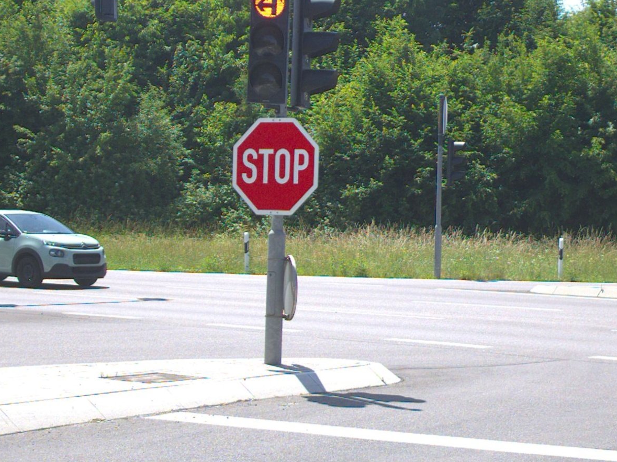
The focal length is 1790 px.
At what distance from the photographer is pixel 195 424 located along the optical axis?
43.6 feet

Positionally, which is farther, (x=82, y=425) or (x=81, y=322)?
(x=81, y=322)

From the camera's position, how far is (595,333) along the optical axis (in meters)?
24.7

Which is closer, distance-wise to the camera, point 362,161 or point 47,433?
point 47,433

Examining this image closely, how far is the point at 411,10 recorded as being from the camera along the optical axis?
224 ft

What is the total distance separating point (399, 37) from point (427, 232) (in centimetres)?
1896

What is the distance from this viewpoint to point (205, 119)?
6410 cm

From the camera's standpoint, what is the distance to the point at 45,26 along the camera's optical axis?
6440 centimetres

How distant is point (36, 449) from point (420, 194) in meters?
48.2

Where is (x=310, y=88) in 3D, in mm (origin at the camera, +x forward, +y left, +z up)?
(68089, -80, 5401)

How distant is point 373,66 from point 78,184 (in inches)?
465

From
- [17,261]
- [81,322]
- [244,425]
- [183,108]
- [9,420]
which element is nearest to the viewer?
[9,420]

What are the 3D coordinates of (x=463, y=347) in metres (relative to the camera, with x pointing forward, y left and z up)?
(21.73, -1.89, -1.41)

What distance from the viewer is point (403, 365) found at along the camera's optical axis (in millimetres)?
19000

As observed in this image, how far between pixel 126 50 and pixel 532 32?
15389mm

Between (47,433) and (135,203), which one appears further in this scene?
(135,203)

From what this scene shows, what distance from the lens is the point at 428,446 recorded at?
12.3 meters

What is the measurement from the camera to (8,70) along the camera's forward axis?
63527mm

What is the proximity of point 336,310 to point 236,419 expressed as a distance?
50.0 ft

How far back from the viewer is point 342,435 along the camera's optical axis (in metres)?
12.8

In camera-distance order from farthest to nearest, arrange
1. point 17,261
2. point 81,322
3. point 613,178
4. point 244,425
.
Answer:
point 613,178 → point 17,261 → point 81,322 → point 244,425

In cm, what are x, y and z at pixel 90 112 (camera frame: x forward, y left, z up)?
(6232, 755, 409)

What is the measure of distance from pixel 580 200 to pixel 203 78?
15389 millimetres
